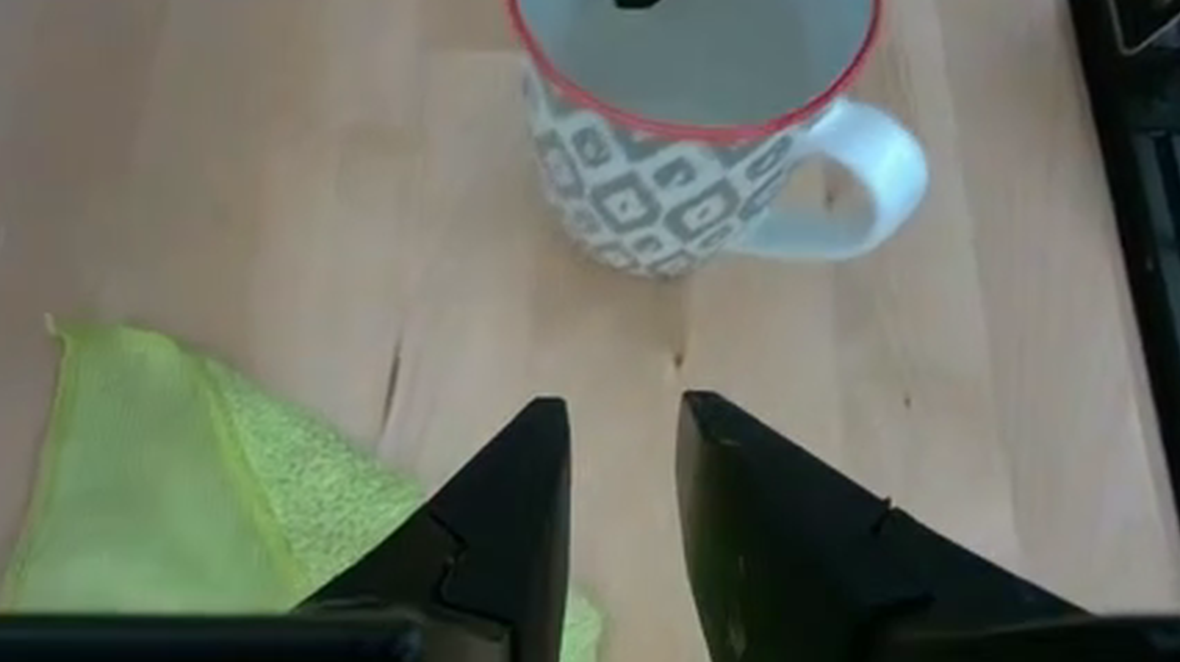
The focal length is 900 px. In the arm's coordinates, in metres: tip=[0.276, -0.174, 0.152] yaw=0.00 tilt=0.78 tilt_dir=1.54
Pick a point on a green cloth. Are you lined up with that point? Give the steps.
Green cloth: pixel (211, 502)
Spot straight below the gripper: (549, 587)
Offset right in the picture: about -0.097 m
Offset up in the picture: about 0.023 m
Picture right, in the arm's axes = (cos(yaw), sin(yaw)) = (cos(0.00), sin(0.00)) = (1.000, 0.000)
Picture up, in the arm's axes = (-sin(yaw), cos(yaw)) = (0.000, 1.000)
Move = offset right * picture right + offset up * picture up = -0.097 * (1.000, 0.000) + 0.023 * (0.000, 1.000) = (-0.097, 0.023) m
Target = tip + move = (0.276, -0.174) + (-0.097, 0.023) = (0.179, -0.151) m
Distance to move = sqrt((-0.097)^2 + 0.023^2) = 0.100 m
Lined up (within 0.02 m)? 0.100 >= 0.02, so no
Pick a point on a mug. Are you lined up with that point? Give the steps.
Mug: pixel (696, 142)
Spot straight below the gripper: (549, 587)
Offset right in the picture: about 0.026 m
Offset up in the picture: about 0.075 m
Picture right, in the arm's axes = (cos(yaw), sin(yaw)) = (cos(0.00), sin(0.00)) = (1.000, 0.000)
Picture up, in the arm's axes = (-sin(yaw), cos(yaw)) = (0.000, 1.000)
Move = offset right * picture right + offset up * picture up = 0.026 * (1.000, 0.000) + 0.075 * (0.000, 1.000) = (0.026, 0.075) m
Target = tip + move = (0.276, -0.174) + (0.026, 0.075) = (0.302, -0.099) m
Distance to move = sqrt(0.026^2 + 0.075^2) = 0.079 m
Lined up (within 0.02 m)? 0.079 >= 0.02, so no
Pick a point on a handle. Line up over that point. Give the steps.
Handle: pixel (857, 137)
Spot straight below the gripper: (549, 587)
Offset right in the picture: about 0.066 m
Offset up in the picture: about 0.086 m
Picture right, in the arm's axes = (cos(yaw), sin(yaw)) = (cos(0.00), sin(0.00)) = (1.000, 0.000)
Picture up, in the arm's axes = (-sin(yaw), cos(yaw)) = (0.000, 1.000)
Move = offset right * picture right + offset up * picture up = 0.066 * (1.000, 0.000) + 0.086 * (0.000, 1.000) = (0.066, 0.086) m
Target = tip + move = (0.276, -0.174) + (0.066, 0.086) = (0.342, -0.088) m
Distance to move = sqrt(0.066^2 + 0.086^2) = 0.108 m
Lined up to begin with (within 0.02 m)? 0.108 >= 0.02, so no
